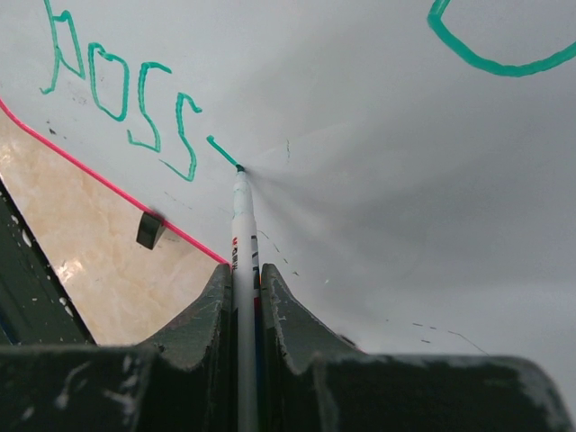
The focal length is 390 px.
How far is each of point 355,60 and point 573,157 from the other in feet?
0.221

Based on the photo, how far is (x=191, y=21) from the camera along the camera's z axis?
13.8cm

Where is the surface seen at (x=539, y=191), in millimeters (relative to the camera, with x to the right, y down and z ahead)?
(78, -8, 126)

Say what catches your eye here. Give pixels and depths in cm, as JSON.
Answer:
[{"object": "marker", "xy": [242, 211], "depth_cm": 15.6}, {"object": "green word", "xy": [122, 99], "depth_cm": 18.7}]

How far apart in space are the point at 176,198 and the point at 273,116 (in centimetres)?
10.2

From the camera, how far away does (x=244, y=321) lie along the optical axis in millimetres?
99

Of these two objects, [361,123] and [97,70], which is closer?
[361,123]

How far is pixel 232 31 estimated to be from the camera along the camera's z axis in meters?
0.134

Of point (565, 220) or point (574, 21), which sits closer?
point (574, 21)

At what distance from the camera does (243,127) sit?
0.164 meters

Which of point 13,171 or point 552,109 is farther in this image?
point 13,171

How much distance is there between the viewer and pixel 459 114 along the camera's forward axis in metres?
0.120

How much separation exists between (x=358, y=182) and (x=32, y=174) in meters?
0.269

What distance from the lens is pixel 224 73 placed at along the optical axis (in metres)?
0.149

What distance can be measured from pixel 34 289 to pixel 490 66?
13.58 inches

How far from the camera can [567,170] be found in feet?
0.385

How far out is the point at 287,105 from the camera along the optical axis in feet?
0.477

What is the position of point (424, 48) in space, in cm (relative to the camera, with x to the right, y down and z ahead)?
(3.8, -4.7, 11.1)
